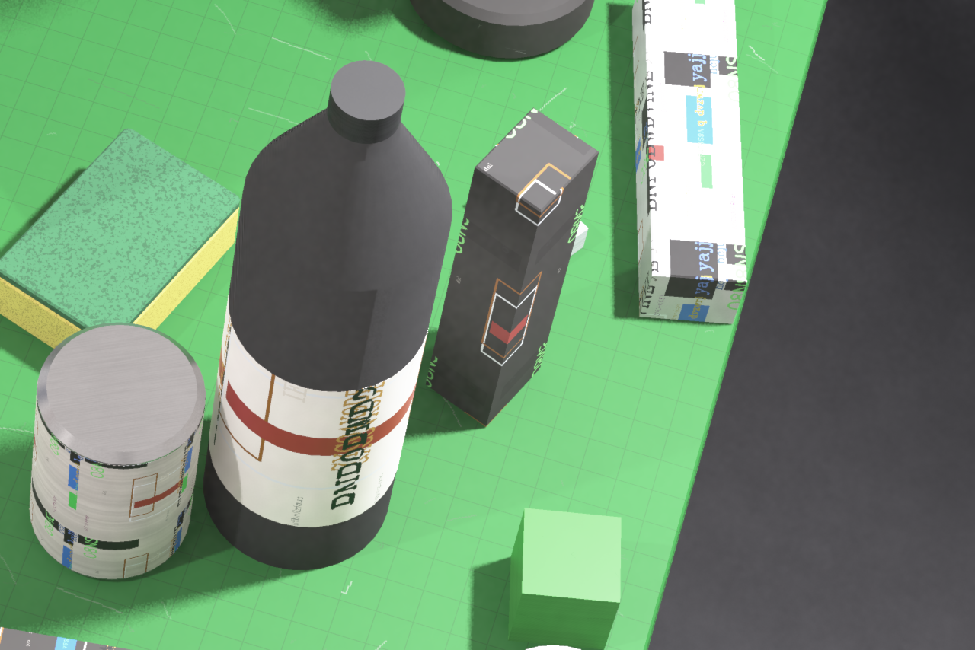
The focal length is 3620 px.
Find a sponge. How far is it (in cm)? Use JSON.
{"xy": [118, 243], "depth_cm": 171.9}
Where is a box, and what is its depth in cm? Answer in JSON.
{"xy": [688, 160], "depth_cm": 179.1}
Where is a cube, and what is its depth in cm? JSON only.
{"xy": [564, 578], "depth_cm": 164.2}
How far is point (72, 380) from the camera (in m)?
1.59
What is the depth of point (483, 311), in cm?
166.8
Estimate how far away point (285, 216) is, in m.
1.48
